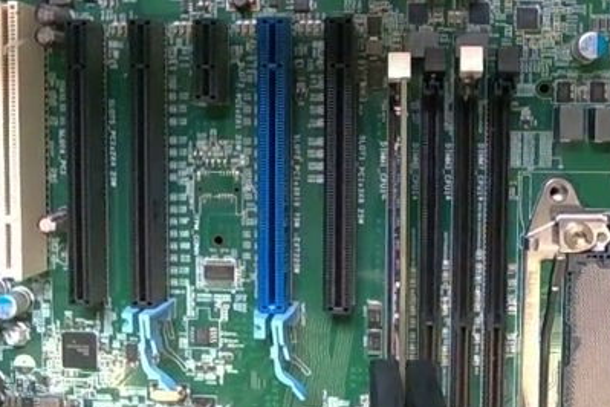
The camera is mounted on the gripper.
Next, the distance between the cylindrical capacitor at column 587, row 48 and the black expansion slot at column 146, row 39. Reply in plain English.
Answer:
~5.2 inches
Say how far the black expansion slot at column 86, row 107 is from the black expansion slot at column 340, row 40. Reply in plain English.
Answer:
Straight line: 3.3 inches.
